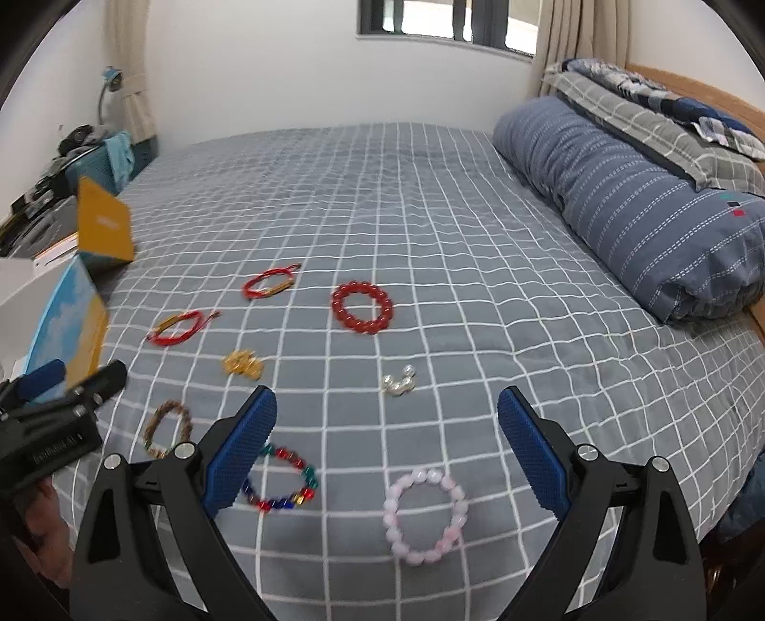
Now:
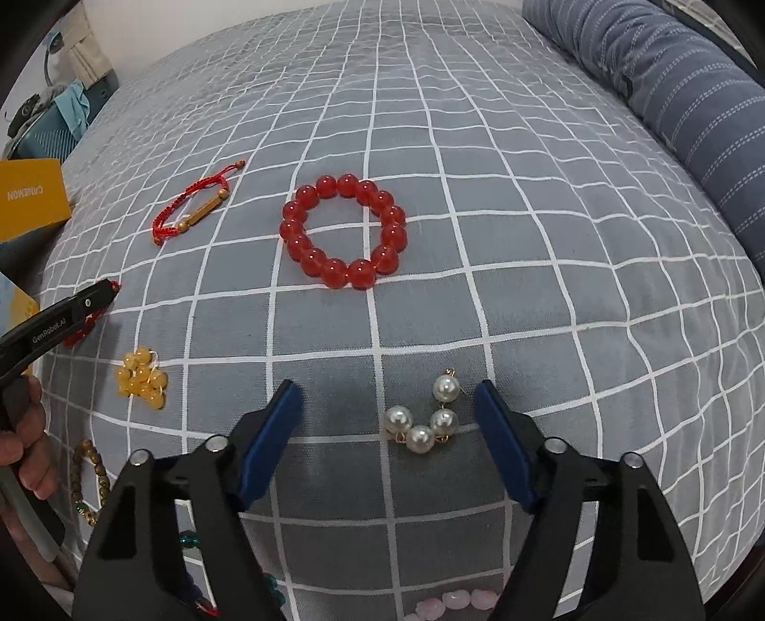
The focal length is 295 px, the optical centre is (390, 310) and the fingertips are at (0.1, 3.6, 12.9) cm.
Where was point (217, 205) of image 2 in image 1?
[288, 286]
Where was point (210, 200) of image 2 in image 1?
[283, 283]
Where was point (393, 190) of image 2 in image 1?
[387, 291]
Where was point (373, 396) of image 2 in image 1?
[376, 373]
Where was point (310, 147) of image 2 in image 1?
[341, 262]
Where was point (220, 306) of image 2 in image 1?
[298, 335]
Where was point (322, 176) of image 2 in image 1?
[351, 281]
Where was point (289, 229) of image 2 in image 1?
[335, 305]
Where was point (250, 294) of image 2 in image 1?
[316, 331]
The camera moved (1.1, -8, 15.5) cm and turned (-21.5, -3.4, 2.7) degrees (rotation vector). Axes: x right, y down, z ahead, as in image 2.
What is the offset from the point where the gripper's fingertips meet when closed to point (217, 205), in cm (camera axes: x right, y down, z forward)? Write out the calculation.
Match in image 1: (288, 286)
Lens distortion: too large to triangulate
Estimated depth ≈ 17.6 cm
Right of the camera ≈ -12.5 cm
Down from the camera ≈ -7.6 cm
From the fingertips = (right, down, depth) - fingertips = (-12.5, -7.6, 17.6) - (0.1, 3.6, 12.9) = (-12.6, -11.2, 4.7) cm
Is that point where the fingertips would close? no
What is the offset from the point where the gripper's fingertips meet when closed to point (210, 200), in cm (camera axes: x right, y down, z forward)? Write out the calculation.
Match in image 1: (283, 283)
Lens distortion: too large to triangulate
Estimated depth ≈ 17.2 cm
Right of the camera ≈ -12.9 cm
Down from the camera ≈ -7.9 cm
From the fingertips = (right, down, depth) - fingertips = (-12.9, -7.9, 17.2) - (0.1, 3.6, 12.9) = (-13.0, -11.5, 4.3) cm
Is that point where the fingertips would close? no
